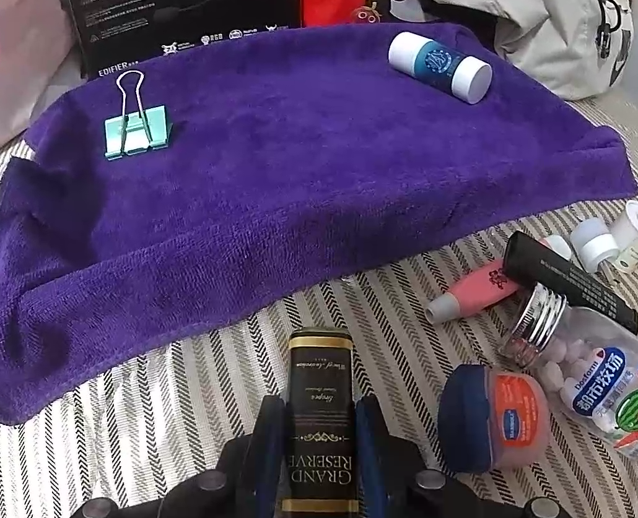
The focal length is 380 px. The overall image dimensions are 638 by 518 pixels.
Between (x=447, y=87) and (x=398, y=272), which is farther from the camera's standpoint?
(x=447, y=87)

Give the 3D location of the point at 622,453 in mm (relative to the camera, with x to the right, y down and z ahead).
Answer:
(125, 73, 102)

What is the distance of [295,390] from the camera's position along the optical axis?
11.5 centimetres

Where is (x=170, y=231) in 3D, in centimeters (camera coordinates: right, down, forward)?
(-6.9, -1.4, 16.9)

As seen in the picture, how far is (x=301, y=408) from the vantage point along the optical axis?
0.111 m

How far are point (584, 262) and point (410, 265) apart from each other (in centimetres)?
9.4

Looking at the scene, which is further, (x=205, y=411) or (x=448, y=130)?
(x=448, y=130)

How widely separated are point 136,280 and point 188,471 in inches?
2.65

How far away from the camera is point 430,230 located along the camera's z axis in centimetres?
15.6

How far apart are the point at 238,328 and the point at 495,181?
12.4 cm

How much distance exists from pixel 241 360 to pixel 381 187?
82 mm

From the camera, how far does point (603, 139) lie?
0.183 m

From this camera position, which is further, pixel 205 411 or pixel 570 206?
pixel 570 206

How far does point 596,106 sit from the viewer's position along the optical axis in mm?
312

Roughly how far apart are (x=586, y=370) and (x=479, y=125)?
185mm

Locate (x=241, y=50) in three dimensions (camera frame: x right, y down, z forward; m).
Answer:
(-0.058, -0.162, 0.257)

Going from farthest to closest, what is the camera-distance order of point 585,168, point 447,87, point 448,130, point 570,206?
1. point 447,87
2. point 448,130
3. point 570,206
4. point 585,168

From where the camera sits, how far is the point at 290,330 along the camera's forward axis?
0.461 ft

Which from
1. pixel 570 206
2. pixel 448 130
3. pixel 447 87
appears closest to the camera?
pixel 570 206

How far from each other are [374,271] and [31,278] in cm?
13.8

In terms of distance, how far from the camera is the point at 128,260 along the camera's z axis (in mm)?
117

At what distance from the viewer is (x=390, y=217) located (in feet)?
0.467

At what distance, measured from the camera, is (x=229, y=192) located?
185mm
